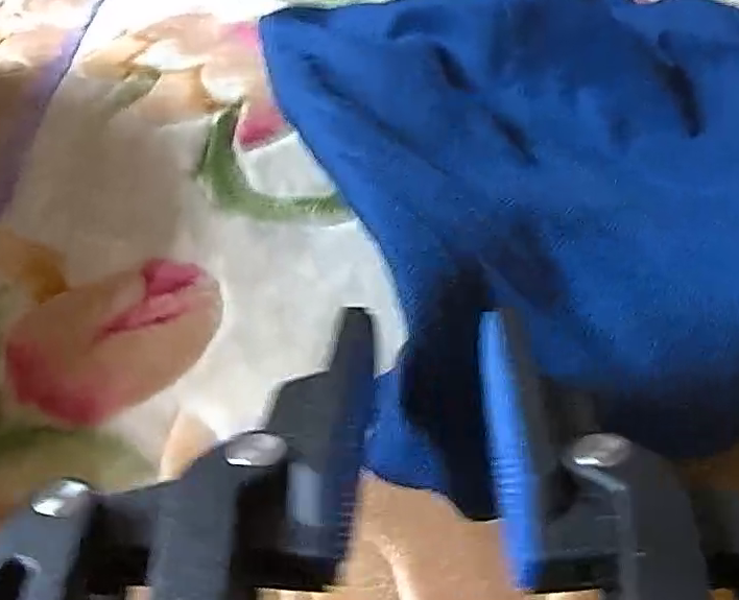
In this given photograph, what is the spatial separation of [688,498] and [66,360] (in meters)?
0.197

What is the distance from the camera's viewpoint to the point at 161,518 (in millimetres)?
70

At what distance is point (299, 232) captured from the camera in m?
0.263

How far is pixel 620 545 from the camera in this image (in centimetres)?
6.6

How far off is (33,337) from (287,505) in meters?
0.176

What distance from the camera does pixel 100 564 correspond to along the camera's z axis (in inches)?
2.79

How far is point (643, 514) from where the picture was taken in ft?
0.221

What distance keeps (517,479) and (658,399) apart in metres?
0.097

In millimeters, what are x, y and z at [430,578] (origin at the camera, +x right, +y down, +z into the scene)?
(14, 75, 160)

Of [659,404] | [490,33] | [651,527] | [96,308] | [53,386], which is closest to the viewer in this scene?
[651,527]

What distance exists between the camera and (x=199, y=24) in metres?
0.379

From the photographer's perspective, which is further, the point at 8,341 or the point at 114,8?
the point at 114,8

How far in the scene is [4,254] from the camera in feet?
0.802

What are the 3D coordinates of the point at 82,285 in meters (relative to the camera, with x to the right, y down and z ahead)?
(-0.111, -0.002, 0.233)

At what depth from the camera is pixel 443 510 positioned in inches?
6.78

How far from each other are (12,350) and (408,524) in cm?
14.9

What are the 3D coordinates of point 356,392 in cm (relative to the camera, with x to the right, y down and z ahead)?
(-0.2, 1.4, 9.7)

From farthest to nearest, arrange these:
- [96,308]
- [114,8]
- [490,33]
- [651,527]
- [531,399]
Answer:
[114,8] → [490,33] → [96,308] → [531,399] → [651,527]

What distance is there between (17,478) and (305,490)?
0.145 metres

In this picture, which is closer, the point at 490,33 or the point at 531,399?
the point at 531,399

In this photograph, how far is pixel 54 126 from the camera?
1.003 ft

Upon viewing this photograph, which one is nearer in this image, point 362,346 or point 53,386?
point 362,346

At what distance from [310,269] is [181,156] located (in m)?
0.097
